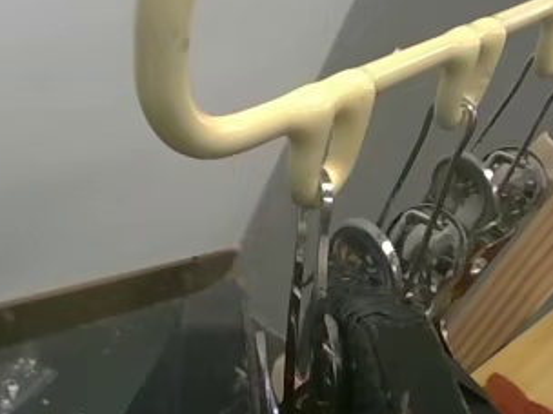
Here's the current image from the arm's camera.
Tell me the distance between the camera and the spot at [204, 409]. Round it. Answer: 7 cm
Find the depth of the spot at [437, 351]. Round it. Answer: 8 cm
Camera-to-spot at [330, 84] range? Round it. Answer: 9 cm
